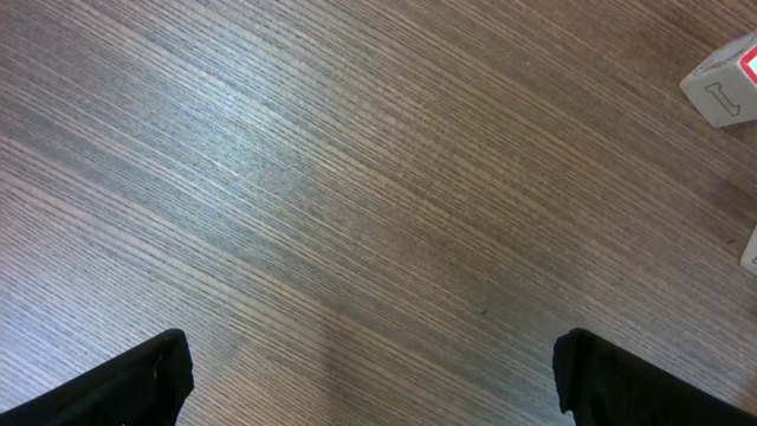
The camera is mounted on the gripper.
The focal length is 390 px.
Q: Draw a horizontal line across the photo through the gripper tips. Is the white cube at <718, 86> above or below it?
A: above
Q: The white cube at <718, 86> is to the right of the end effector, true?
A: yes
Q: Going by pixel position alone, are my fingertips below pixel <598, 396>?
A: no
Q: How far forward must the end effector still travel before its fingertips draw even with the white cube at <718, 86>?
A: 11.4 cm
